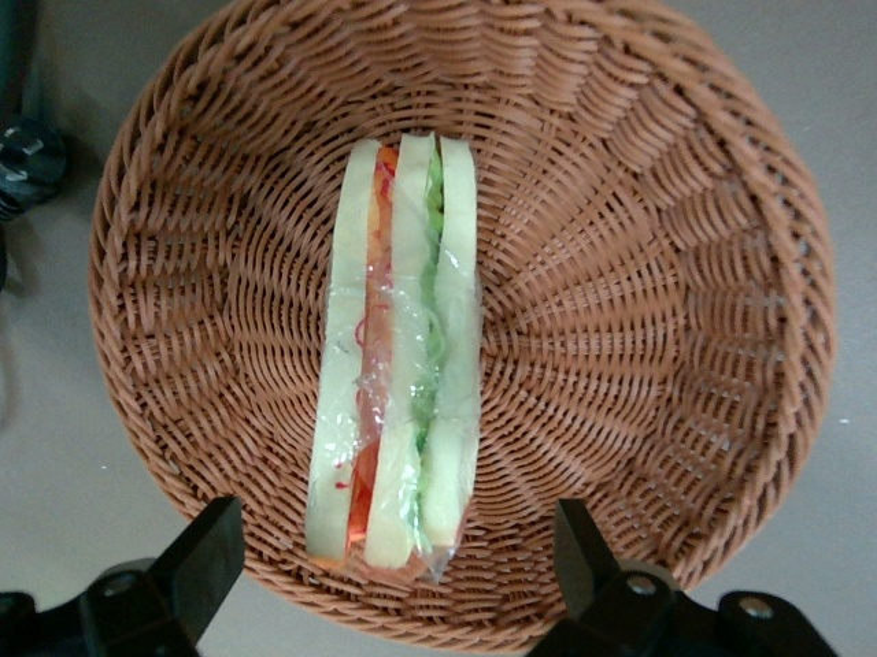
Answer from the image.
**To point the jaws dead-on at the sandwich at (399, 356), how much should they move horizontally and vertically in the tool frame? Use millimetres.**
The alignment correction needed for the sandwich at (399, 356) in the gripper frame is 1 mm to the left and 46 mm up.

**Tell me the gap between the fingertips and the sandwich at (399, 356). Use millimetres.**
The distance separating the sandwich at (399, 356) from the fingertips is 46 mm.

